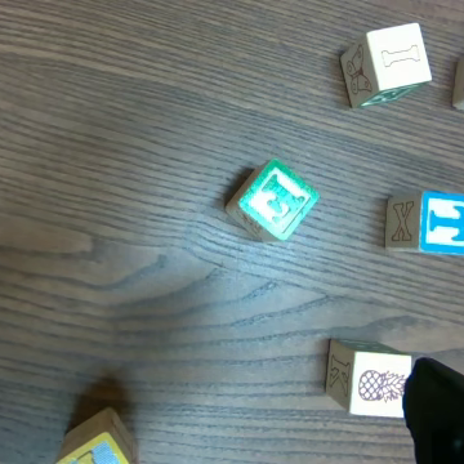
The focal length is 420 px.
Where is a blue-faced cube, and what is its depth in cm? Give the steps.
Position in the image: (429, 217)
Edges: (429, 251), (433, 192)
Size in the image = √((433 - 429)² + (251 - 192)²) = 59 px
Real size ≈ 3.0 cm
Distance from the camera = focal length · real size / size in the image = 420 · 3.0 / 59 = 21.4 cm
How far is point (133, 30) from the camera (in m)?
0.230
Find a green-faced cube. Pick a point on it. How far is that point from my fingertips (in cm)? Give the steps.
Where the fingertips would meet: pixel (179, 381), depth ≈ 9.5 cm
Green-faced cube: pixel (268, 206), depth ≈ 20.2 cm
Ahead = object depth - fingertip depth = 20.2 - 9.5 = 10.7 cm
Right of the fingertips ≈ 4.2 cm
Down from the fingertips ≈ -4.6 cm
Straight-line distance = √(ahead² + right² + down²) = √(10.7² + 4.2² + (-4.6)²) = 12.4 cm
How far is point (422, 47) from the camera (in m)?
0.213
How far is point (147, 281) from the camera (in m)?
0.225
